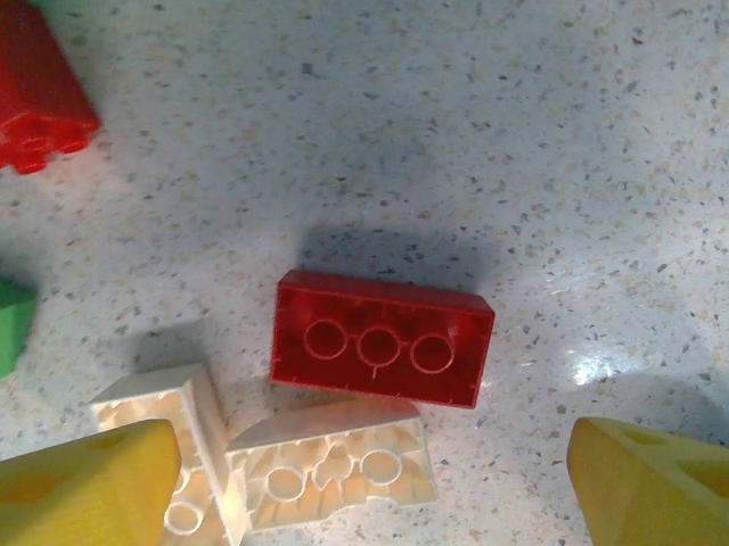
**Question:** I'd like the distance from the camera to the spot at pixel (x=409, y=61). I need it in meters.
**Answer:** 0.136m

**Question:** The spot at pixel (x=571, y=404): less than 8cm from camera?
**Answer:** no

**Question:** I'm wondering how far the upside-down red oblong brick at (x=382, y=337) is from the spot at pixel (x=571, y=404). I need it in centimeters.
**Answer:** 7.6cm

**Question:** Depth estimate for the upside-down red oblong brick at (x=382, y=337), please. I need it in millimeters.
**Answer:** 140mm

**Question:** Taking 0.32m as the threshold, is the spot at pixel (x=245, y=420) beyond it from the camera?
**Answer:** no

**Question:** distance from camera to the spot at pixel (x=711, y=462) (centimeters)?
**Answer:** 7.0cm

